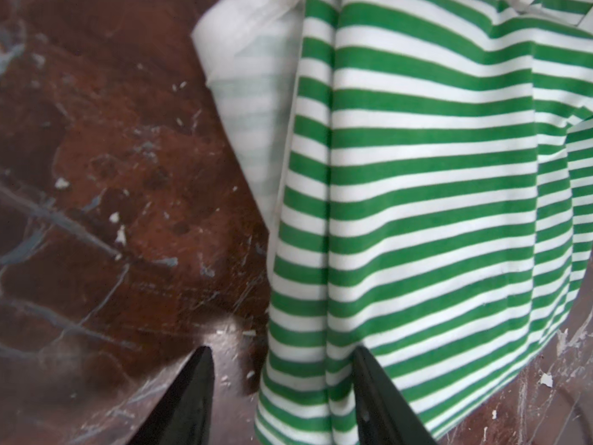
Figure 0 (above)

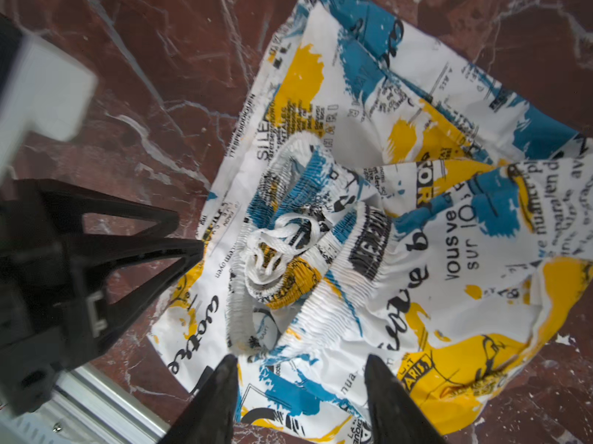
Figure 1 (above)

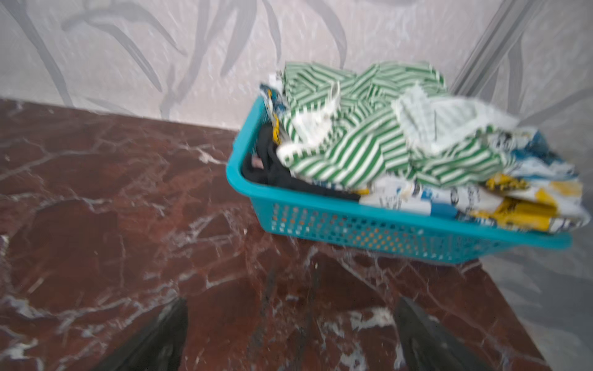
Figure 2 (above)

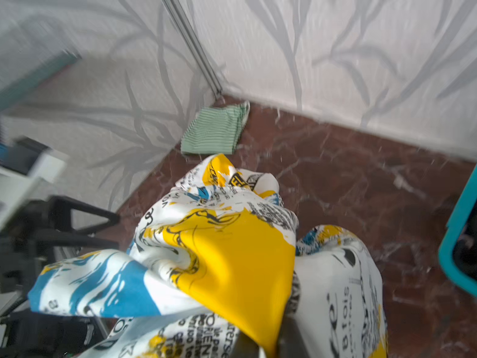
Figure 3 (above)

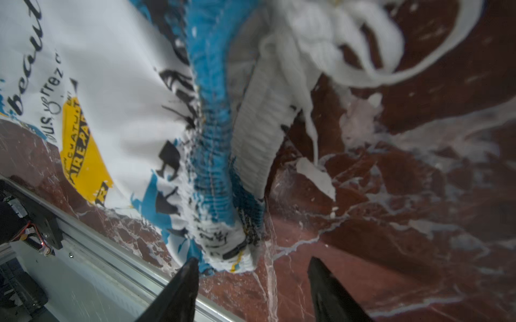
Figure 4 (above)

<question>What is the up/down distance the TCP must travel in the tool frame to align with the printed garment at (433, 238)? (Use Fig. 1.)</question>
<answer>up: 18 mm</answer>
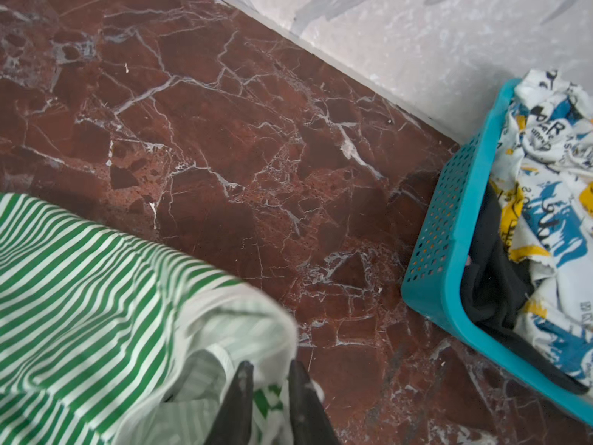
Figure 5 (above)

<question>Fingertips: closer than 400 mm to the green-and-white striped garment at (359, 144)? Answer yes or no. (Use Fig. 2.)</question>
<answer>yes</answer>
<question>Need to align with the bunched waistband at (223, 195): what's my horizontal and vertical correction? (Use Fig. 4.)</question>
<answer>left: 10 mm, then up: 43 mm</answer>
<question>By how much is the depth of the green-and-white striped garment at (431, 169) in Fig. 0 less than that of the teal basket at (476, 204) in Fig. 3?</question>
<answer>200 mm</answer>
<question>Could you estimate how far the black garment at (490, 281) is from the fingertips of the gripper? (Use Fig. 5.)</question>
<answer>208 mm</answer>
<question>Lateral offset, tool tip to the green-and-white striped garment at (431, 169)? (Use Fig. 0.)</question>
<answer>right: 51 mm</answer>
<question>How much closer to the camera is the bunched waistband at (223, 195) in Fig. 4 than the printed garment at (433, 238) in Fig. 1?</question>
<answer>64 mm</answer>
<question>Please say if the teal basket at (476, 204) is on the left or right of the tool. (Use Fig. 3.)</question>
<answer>right</answer>
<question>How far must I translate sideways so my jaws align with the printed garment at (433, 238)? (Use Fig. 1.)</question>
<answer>right: 76 mm</answer>
